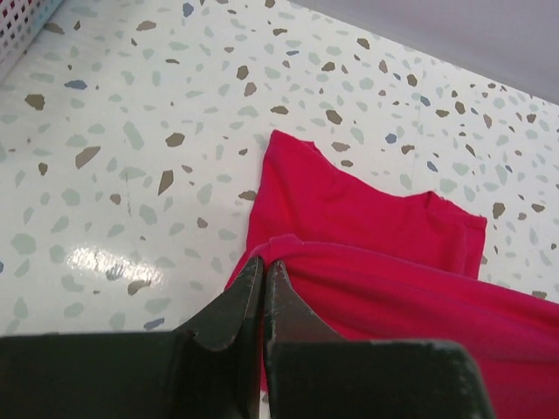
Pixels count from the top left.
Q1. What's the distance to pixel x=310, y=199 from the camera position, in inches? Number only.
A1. 13.0

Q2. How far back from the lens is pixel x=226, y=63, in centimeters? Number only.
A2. 37.6

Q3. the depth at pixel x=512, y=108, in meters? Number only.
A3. 0.453

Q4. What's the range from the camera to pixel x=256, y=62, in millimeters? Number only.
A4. 385

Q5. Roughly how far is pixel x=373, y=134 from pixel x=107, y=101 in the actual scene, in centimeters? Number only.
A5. 28.1

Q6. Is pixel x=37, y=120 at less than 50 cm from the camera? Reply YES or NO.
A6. YES

